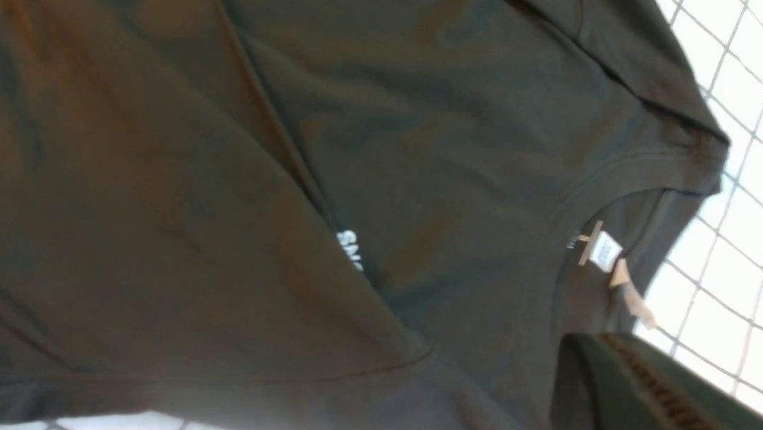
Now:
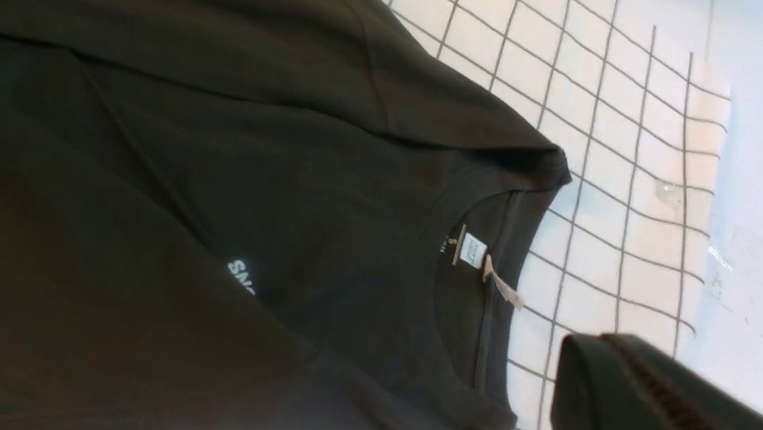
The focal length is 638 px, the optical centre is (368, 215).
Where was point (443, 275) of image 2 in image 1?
[566, 274]
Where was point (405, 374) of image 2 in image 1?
[510, 381]
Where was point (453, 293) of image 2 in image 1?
[575, 297]
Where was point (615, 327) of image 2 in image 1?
[743, 357]
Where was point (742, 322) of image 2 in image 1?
out of view
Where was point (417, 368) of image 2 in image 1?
[524, 376]
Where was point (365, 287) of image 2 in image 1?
[481, 279]
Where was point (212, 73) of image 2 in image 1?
[347, 10]
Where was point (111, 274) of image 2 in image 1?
[215, 231]
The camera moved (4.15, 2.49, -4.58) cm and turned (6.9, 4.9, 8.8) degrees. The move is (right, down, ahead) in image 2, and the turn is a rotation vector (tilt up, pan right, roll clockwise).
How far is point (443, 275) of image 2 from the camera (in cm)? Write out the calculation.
Same point in image 1: (566, 274)
Lens distortion: small
Corrected for the turn = (566, 274) rotated by (-6.9, -4.9, -8.8) degrees = (523, 323)
Shift in x = 523 − 443 = 80 px
Pixels from centre = 523 − 368 = 155 px
Depth = (focal length × move right − pixels from centre × move ahead) ÷ shift = (638 × 4.15 − 155 × (-4.58)) ÷ 80 = (2647.7 − (-709.9)) ÷ 80 = 3357.6 ÷ 80 = 42.0 cm
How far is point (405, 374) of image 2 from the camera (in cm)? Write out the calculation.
Same point in image 1: (510, 381)
Lens distortion: small
Corrected for the turn = (510, 381) rotated by (-6.9, -4.9, -8.8) degrees = (488, 442)
Shift in x = 488 − 405 = 83 px
Pixels from centre = 488 − 368 = 120 px
Depth = (focal length × move right − pixels from centre × move ahead) ÷ shift = (638 × 4.15 − 120 × (-4.58)) ÷ 83 = (2647.7 − (-549.6)) ÷ 83 = 3197.3 ÷ 83 = 38.5 cm
